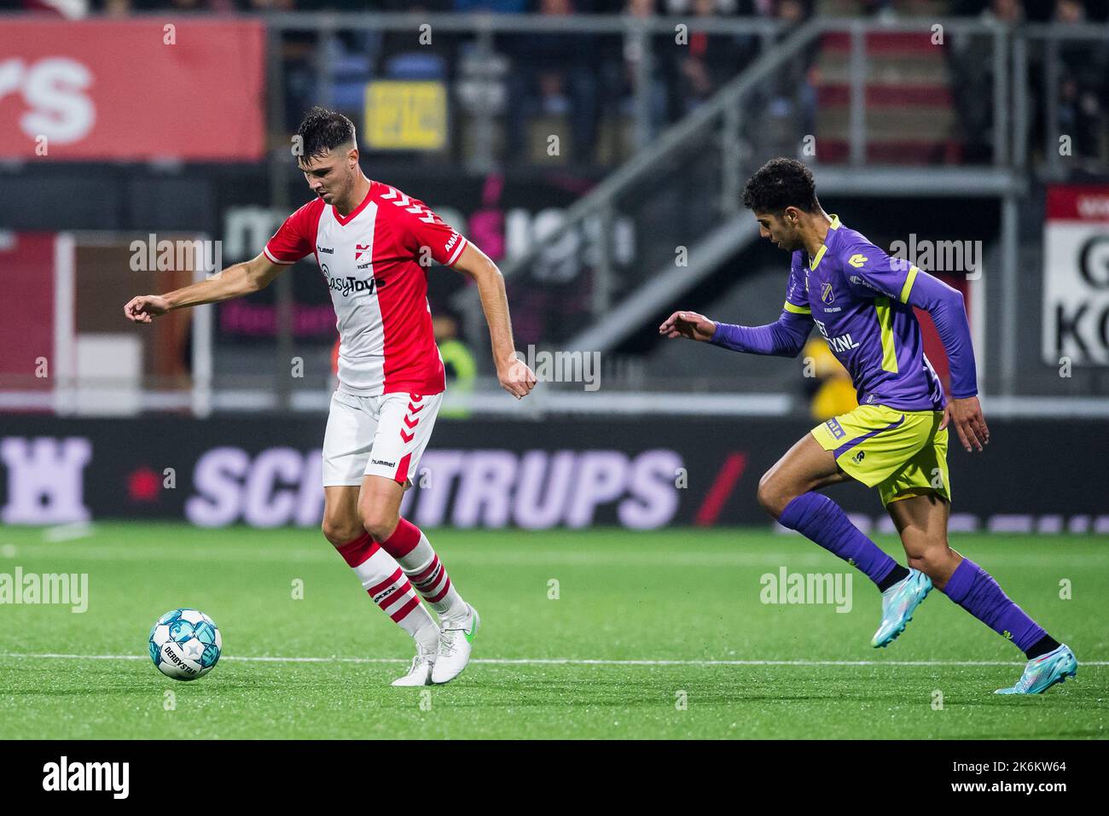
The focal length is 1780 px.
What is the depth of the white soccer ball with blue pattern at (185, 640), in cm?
705.5
